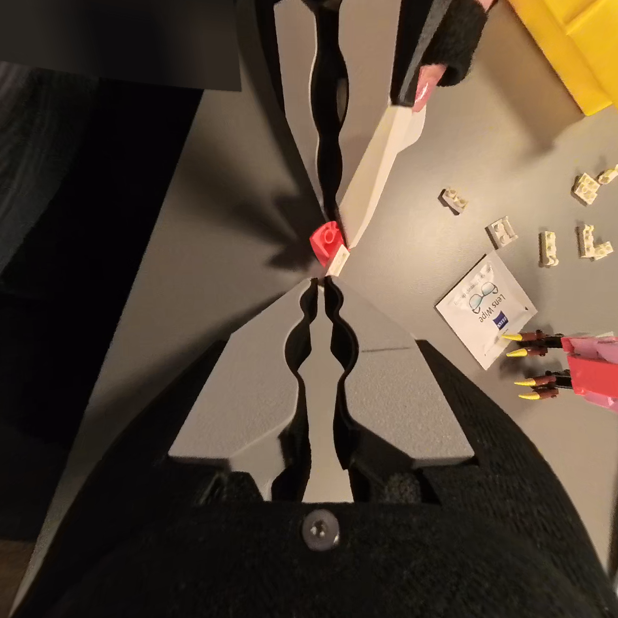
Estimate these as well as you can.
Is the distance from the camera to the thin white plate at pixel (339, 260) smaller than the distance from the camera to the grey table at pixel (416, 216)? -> Yep
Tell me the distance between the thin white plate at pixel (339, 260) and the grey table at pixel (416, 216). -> Approx. 6.3 centimeters
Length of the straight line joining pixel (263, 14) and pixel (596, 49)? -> Approx. 20.2 centimeters
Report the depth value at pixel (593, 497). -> Approx. 19.6 centimeters
